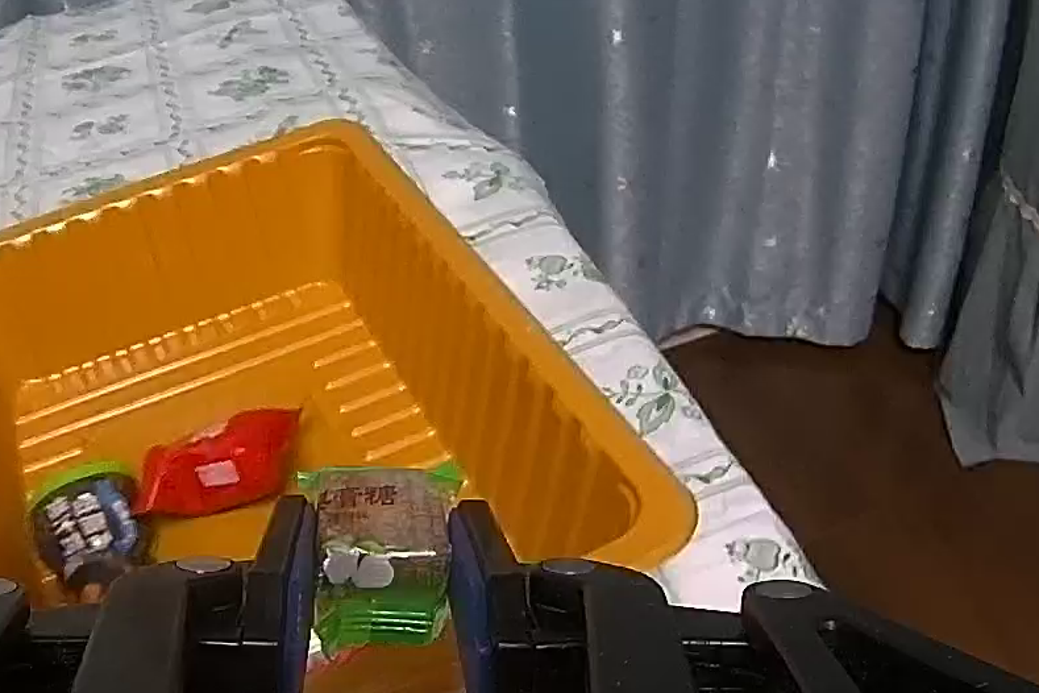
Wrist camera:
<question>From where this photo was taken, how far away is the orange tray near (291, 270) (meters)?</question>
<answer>roughly 0.45m</answer>
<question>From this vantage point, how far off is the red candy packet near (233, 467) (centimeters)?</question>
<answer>roughly 34cm</answer>
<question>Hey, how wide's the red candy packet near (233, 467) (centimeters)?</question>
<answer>roughly 3cm</answer>
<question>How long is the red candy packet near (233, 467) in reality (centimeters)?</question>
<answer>roughly 6cm</answer>
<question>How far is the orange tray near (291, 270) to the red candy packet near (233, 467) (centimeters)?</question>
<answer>roughly 14cm</answer>
